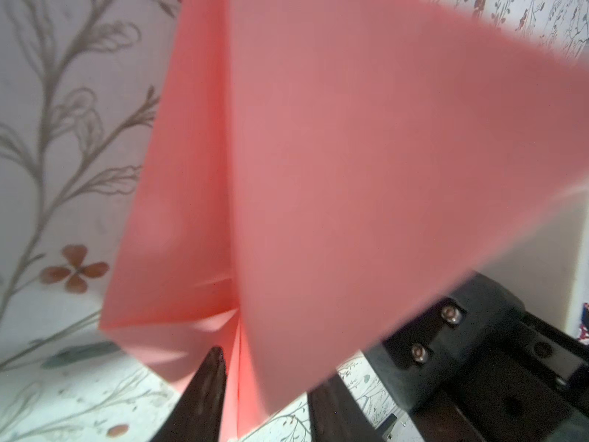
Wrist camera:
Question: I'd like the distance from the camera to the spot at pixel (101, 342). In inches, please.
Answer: 2.9 inches

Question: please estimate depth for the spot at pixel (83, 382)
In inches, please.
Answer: 2.9 inches

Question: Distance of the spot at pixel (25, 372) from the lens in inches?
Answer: 2.4 inches

